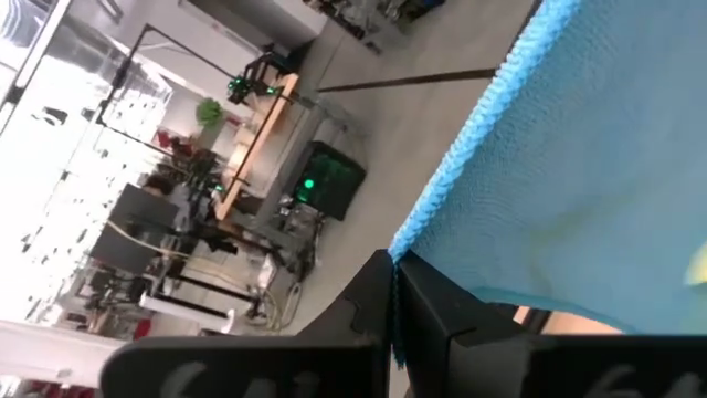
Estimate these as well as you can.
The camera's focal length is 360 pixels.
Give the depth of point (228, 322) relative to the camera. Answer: 11.2 feet, roughly.
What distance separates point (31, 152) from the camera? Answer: It's about 10.6 feet away.
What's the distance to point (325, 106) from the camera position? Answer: 9.7 feet or so.
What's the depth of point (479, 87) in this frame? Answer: Maybe 7.3 feet.
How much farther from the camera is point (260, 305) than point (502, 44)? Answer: Roughly 3.7 feet farther from the camera.
